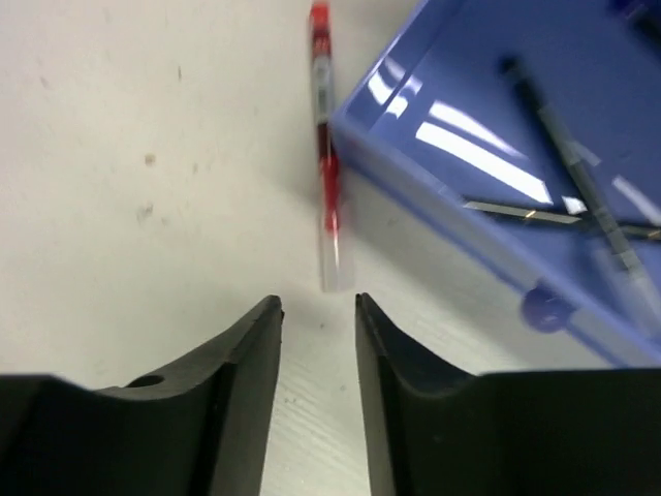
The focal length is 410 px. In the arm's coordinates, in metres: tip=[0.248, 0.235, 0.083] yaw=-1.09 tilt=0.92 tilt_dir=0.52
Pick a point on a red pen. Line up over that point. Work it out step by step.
Red pen: at (336, 274)
Where the gripper would land: (328, 293)
Offset right in the image ~ 0.004 m
Offset up in the image ~ 0.010 m
Image right, in the arm's axes = (cos(yaw), sin(yaw)) = (cos(-1.09), sin(-1.09)) = (0.462, -0.887)
Image up, in the arm's axes = (-sin(yaw), cos(yaw)) = (0.887, 0.462)
Move = offset right * image right + offset up * image up = 0.004 * (0.462, -0.887) + 0.010 * (0.887, 0.462) = (0.011, 0.001) m
New position = tip + move = (0.248, 0.235) + (0.011, 0.001) = (0.259, 0.236) m
Distance to move = sqrt(0.011**2 + 0.001**2) = 0.011 m
Lined up before the move (within 0.02 m)? 0.011 < 0.02, so yes
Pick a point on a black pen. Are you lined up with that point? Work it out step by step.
Black pen: at (554, 134)
Where the gripper would land: (328, 293)
Offset right in the image ~ 0.111 m
Offset up in the image ~ 0.076 m
Image right, in the arm's axes = (cos(yaw), sin(yaw)) = (cos(-1.09), sin(-1.09)) = (0.462, -0.887)
Image up, in the arm's axes = (-sin(yaw), cos(yaw)) = (0.887, 0.462)
Move = offset right * image right + offset up * image up = 0.111 * (0.462, -0.887) + 0.076 * (0.887, 0.462) = (0.119, -0.063) m
New position = tip + move = (0.248, 0.235) + (0.119, -0.063) = (0.367, 0.172) m
Distance to move = sqrt(0.119**2 + (-0.063)**2) = 0.135 m
Lined up (within 0.02 m)? 0.135 >= 0.02, so no
